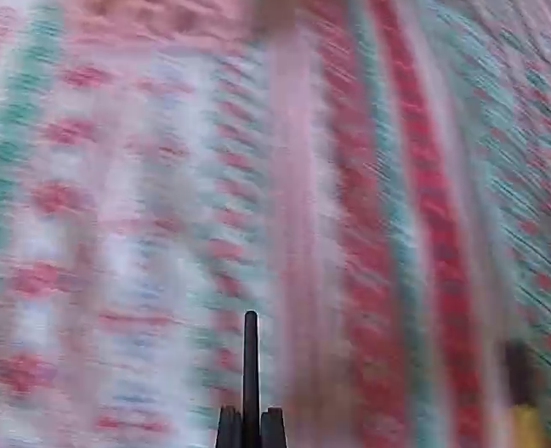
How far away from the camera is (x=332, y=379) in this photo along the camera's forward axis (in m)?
0.122

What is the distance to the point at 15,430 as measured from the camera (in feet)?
0.346

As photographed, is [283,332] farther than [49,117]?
No

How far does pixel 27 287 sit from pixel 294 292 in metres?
0.070

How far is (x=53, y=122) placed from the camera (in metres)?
0.155

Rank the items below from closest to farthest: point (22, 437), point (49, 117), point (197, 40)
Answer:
1. point (22, 437)
2. point (49, 117)
3. point (197, 40)

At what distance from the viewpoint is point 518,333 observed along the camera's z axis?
134 millimetres

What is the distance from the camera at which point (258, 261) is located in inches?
5.37

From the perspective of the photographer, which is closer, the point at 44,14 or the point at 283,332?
the point at 283,332

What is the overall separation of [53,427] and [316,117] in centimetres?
11.9

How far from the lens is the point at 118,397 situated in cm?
11.4

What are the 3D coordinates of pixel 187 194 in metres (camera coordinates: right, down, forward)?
(-0.024, -0.009, 0.145)

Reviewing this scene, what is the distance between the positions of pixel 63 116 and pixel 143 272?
0.064 meters

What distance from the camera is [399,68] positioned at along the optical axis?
7.28 inches

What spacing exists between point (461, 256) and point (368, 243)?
1.12 inches

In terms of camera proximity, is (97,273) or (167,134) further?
(167,134)

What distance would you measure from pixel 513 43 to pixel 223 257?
0.166 m

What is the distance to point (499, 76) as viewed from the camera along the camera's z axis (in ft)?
0.632

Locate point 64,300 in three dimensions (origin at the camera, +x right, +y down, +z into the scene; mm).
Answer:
(-54, 18, 125)

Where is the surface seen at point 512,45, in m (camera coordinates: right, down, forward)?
(0.104, -0.082, 0.207)

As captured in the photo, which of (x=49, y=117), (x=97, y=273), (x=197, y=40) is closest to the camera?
(x=97, y=273)

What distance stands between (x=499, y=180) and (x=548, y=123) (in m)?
0.046

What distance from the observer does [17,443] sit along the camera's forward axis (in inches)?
4.10
